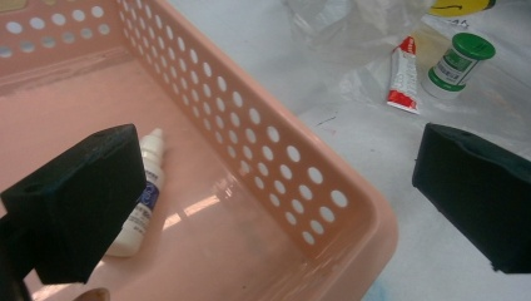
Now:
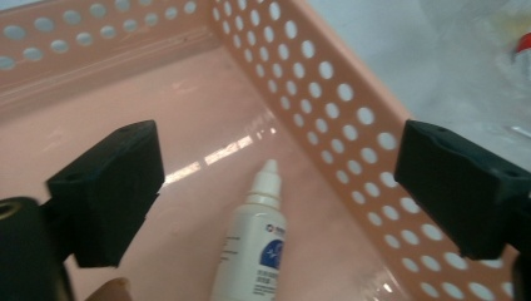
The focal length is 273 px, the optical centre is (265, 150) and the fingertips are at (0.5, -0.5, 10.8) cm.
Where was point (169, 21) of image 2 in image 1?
[86, 40]
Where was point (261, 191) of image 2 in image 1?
[145, 148]
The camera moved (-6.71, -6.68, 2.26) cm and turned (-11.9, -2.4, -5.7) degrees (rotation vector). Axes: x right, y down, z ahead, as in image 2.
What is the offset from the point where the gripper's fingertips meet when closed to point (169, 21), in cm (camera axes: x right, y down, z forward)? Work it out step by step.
Same point in image 1: (86, 40)
Lens distortion: small
With the camera's turn undone = (86, 40) rotated by (11.9, 2.4, 5.7) degrees = (97, -48)
Disparity in x = 97 - 169 = -72 px
Pixels from centre = 97 - 265 = -168 px
Depth = (focal length × move right - pixels from centre × move ahead) / disparity = (273 × (-6.71) - (-168) × 2.26) / (-72) = (-1831.83 - (-379.68)) / (-72) = -1452.15 / (-72) = 20.2 cm
Right of the camera ≈ -7.2 cm
Down from the camera ≈ -9.6 cm
Offset = (right, down, depth) - fingertips = (-7.2, -9.6, 20.2) - (0.5, -0.5, 10.8) = (-7.7, -9.1, 9.4) cm
Between the fingers? no
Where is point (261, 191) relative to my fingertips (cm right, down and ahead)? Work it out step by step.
Same point in image 1: (145, 148)
Lens distortion: small
With the camera's turn undone = (145, 148) rotated by (11.9, 2.4, 5.7) degrees = (159, 79)
Disparity in y = 79 - 191 = -112 px
Pixels from centre = 79 - 150 = -71 px
Depth = (focal length × move down - pixels from centre × move ahead) / disparity = (273 × (-6.68) - (-71) × 2.26) / (-112) = (-1823.64 - (-160.46)) / (-112) = -1663.18 / (-112) = 14.8 cm
Right of the camera = (x - centre x) × depth / focal length = (261 - 265) × 14.8 / 273 = -0.2 cm
Down from the camera = (y - centre y) × depth / focal length = (191 - 150) × 14.8 / 273 = 2.2 cm
Offset = (right, down, depth) - fingertips = (-0.2, 2.2, 14.8) - (0.5, -0.5, 10.8) = (-0.7, 2.7, 4.0) cm
Between the fingers? no
